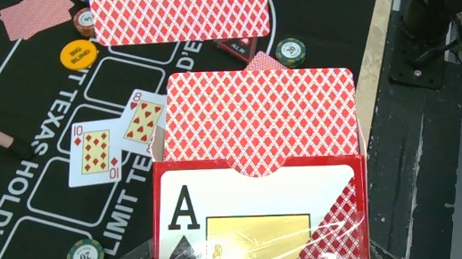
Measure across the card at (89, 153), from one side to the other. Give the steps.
Physical size: about 6.2 cm
Edge pixels: (70, 155), (121, 150)
Size in pixels = sqrt((121 - 70)^2 + (155 - 150)^2) = 51 px
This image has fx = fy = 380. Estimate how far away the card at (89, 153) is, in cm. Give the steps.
Distance = focal length * physical size / size in pixels = 380 * 6.2 / 51 = 46.2 cm
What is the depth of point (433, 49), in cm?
51.8
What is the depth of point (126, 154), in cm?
47.5
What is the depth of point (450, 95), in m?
0.513
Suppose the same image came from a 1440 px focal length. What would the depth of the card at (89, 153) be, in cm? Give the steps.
Distance = focal length * physical size / size in pixels = 1440 * 6.2 / 51 = 175.1 cm
